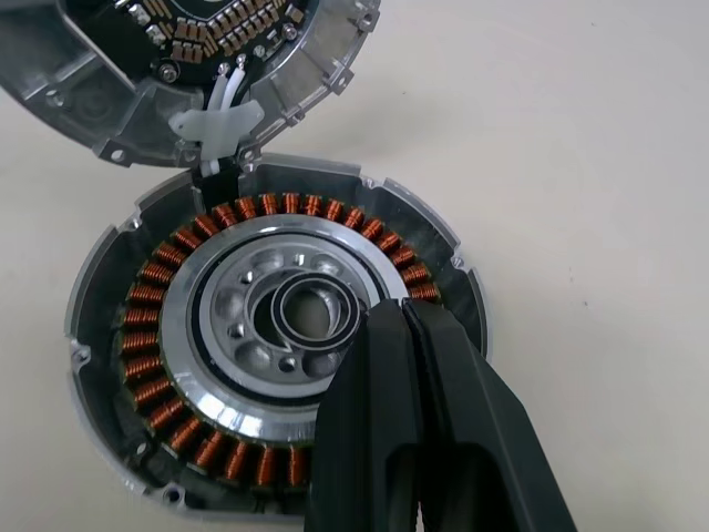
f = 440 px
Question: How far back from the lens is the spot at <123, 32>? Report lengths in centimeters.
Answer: 8.4 cm.

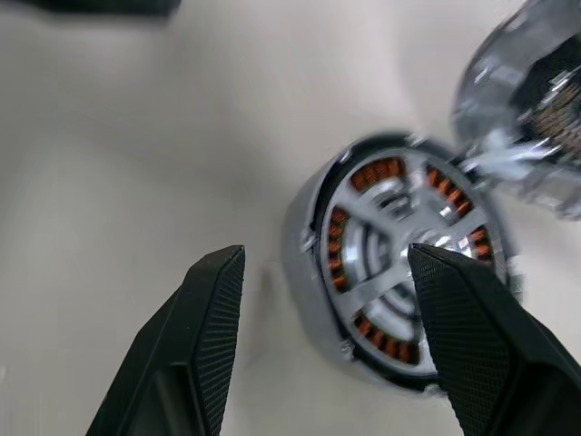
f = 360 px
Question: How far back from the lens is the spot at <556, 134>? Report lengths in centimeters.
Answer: 12.3 cm.

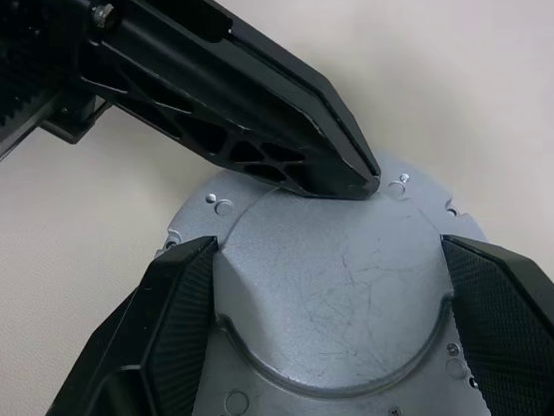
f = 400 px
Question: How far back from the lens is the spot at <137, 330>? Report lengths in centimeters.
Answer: 6.2 cm.

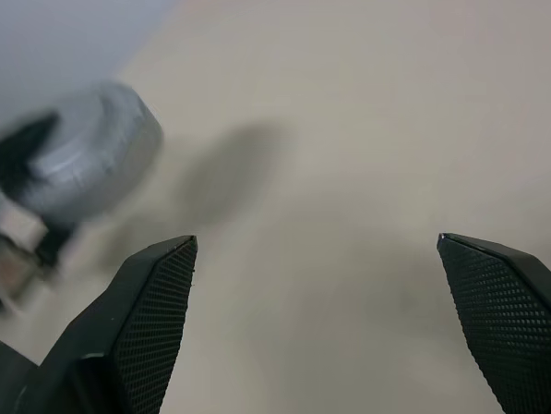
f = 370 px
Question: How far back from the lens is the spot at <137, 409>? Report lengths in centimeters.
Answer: 6.2 cm.

